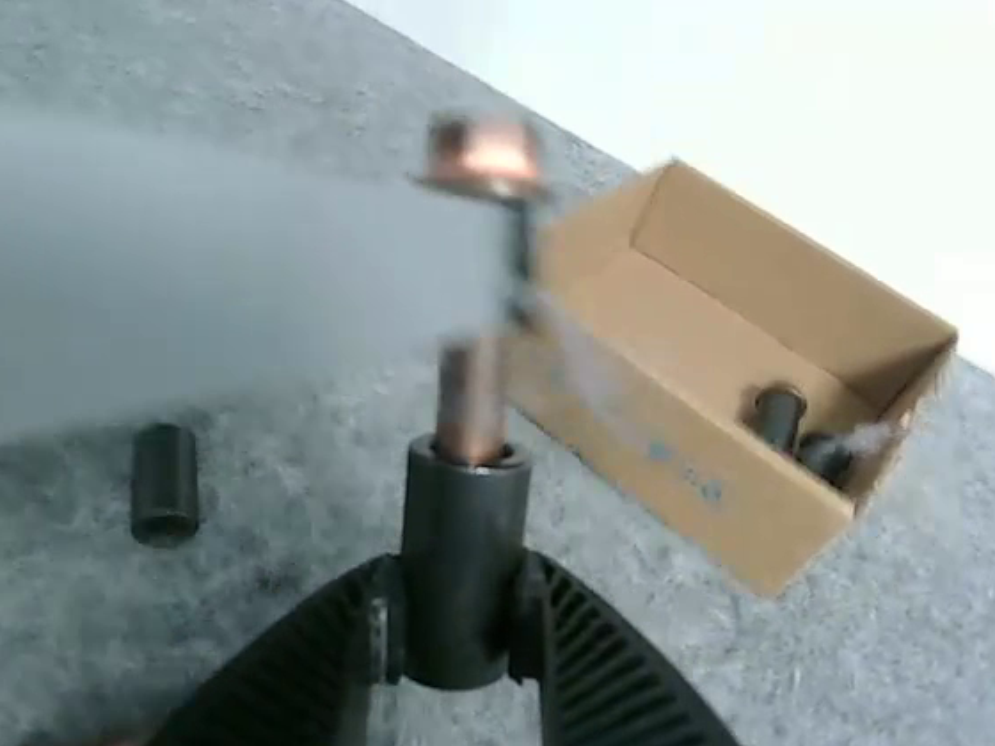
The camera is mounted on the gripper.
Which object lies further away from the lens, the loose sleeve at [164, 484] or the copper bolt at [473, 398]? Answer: The loose sleeve
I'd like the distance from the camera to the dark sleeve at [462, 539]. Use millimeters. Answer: 107 mm
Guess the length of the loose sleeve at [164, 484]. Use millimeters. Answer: 38 mm
